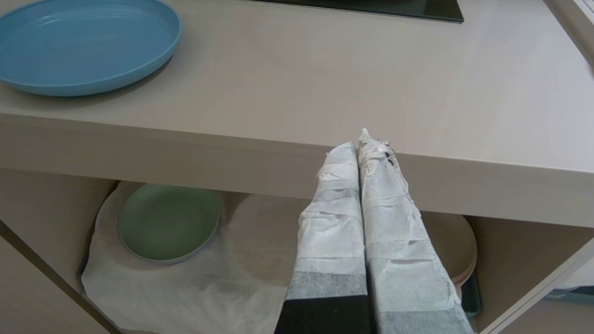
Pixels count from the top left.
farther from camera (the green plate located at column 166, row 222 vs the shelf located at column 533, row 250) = the green plate
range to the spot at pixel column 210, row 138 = 0.349 metres
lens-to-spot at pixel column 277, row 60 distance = 0.422 metres
